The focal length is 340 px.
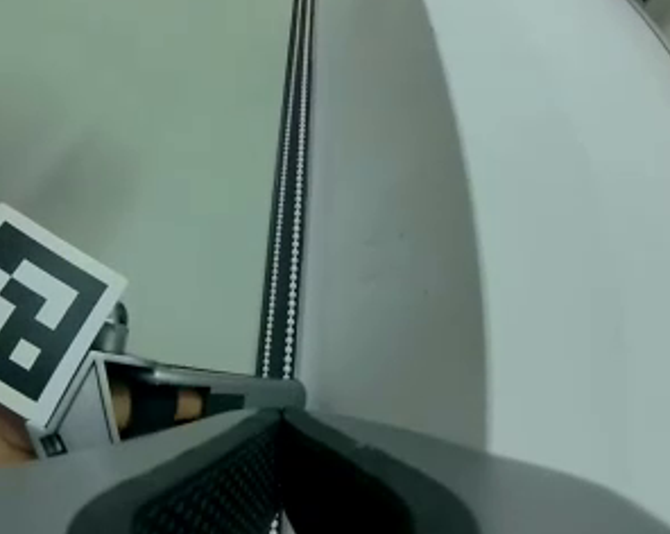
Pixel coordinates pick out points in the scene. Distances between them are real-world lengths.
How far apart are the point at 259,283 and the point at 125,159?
166 millimetres

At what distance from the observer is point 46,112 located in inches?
9.44

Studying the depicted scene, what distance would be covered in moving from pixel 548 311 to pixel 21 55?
49.5 centimetres

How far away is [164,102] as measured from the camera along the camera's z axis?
290 mm

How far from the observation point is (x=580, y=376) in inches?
4.12

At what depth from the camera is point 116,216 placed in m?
0.245

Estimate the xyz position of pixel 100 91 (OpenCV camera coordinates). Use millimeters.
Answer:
(-230, -175, 267)

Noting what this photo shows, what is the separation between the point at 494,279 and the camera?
0.104 metres

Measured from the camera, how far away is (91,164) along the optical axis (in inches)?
9.72

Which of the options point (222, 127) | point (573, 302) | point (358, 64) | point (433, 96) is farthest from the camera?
point (222, 127)

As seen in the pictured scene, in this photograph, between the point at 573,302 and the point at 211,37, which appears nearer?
the point at 573,302

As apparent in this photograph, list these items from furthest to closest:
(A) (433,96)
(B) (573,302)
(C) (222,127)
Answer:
(C) (222,127) > (A) (433,96) > (B) (573,302)

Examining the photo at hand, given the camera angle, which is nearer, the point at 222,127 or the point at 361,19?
the point at 361,19

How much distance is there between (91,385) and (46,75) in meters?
0.350

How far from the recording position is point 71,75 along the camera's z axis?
258 mm

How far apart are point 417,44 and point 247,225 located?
0.644 feet

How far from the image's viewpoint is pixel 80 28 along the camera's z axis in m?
0.275

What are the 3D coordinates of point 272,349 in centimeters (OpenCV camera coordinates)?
(-5.2, 7.1, 28.5)

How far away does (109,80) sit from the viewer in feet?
0.898

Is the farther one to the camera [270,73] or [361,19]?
[270,73]

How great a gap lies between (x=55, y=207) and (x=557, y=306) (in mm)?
334

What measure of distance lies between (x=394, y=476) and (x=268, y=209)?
0.856ft

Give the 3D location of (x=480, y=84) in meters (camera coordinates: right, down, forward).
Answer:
(0.064, -0.077, 0.133)
